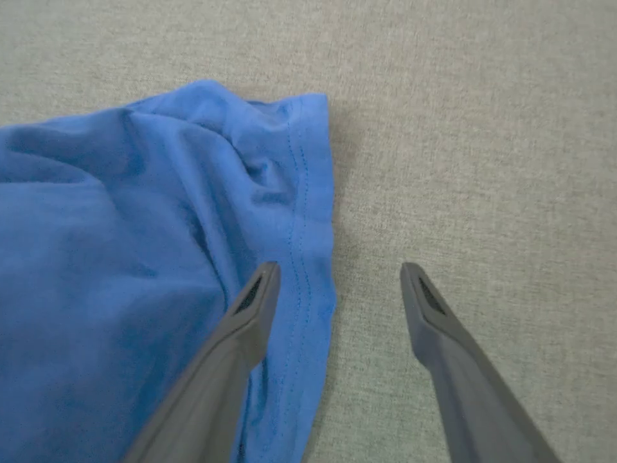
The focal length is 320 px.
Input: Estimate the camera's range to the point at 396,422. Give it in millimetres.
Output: 133
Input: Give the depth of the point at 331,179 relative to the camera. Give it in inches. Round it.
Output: 6
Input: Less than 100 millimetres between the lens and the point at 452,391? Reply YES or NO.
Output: YES.
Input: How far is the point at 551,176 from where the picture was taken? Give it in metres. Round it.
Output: 0.15
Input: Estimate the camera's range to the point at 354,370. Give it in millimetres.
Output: 139
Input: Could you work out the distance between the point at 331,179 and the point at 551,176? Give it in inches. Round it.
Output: 4
